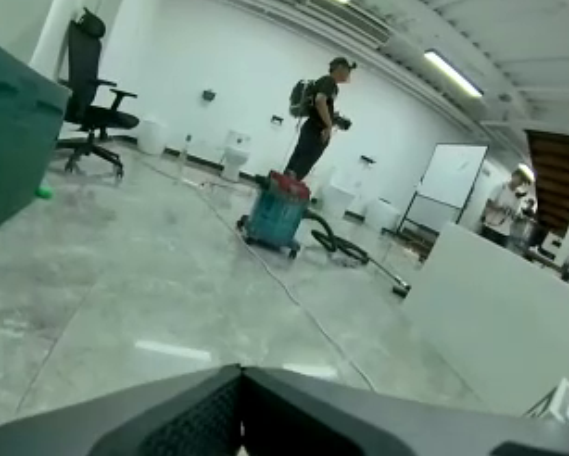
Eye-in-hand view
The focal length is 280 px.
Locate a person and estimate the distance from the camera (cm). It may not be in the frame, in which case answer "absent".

column 316, row 123, 275 cm

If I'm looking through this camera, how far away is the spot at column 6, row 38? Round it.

102 cm.

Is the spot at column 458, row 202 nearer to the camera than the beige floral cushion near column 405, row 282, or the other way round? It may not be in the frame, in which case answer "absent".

absent

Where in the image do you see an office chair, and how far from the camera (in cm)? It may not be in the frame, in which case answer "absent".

column 93, row 93, 160 cm

